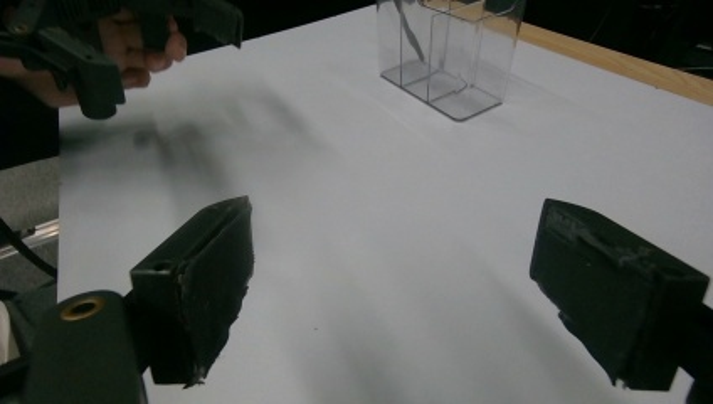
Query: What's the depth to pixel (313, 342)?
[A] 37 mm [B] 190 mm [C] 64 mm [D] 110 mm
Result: [B]
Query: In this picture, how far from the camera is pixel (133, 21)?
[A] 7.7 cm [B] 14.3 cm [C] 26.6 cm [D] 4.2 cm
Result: [C]
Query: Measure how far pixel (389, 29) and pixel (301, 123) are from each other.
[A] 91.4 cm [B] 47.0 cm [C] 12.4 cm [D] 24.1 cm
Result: [C]
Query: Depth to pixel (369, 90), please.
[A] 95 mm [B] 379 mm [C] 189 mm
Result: [B]
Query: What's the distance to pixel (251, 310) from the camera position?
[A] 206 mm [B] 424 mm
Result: [A]
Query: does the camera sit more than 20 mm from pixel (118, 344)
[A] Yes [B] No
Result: [A]
